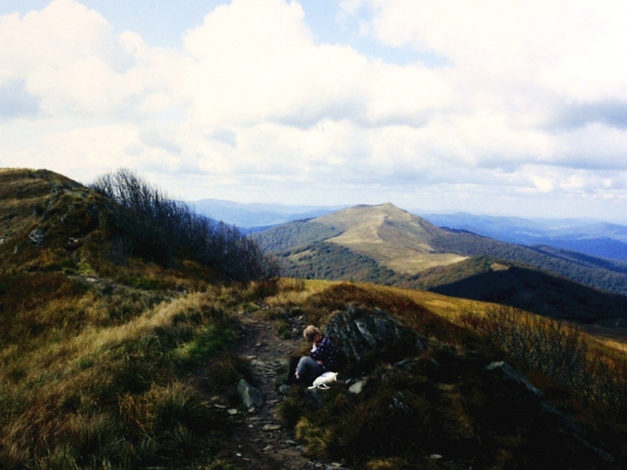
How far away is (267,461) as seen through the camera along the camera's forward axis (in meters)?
6.69

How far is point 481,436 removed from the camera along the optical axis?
23.3ft

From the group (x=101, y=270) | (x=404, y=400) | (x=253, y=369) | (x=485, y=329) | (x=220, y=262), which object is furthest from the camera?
(x=220, y=262)

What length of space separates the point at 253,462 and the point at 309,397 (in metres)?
2.67

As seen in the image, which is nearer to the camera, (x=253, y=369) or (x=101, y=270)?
(x=253, y=369)

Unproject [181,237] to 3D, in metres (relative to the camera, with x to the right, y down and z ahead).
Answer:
(-21.26, 0.52, 58.83)

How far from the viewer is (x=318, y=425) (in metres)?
7.70

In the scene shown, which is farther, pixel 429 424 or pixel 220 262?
pixel 220 262

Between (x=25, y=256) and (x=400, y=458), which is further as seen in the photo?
(x=25, y=256)

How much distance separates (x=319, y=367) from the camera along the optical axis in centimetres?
1042

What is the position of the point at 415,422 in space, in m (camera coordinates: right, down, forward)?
(2.06, 3.79, 7.39)

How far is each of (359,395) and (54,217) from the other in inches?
1560

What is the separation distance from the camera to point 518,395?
26.1 ft

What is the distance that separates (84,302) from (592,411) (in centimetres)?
2065

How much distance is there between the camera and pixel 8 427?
6.15 m

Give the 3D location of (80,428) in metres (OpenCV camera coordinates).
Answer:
(-3.98, 3.31, 6.21)

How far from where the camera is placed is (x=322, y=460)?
681 cm

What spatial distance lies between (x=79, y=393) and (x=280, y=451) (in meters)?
4.34

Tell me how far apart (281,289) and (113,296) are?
9.59 metres

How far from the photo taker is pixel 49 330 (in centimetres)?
1468

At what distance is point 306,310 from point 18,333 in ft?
38.6

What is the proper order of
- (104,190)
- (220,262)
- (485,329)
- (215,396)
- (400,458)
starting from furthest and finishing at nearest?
(104,190) → (220,262) → (485,329) → (215,396) → (400,458)

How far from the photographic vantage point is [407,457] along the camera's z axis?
654 cm
